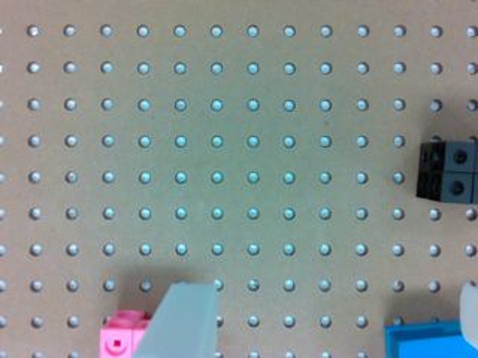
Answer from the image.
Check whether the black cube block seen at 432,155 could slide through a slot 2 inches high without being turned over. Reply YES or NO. YES
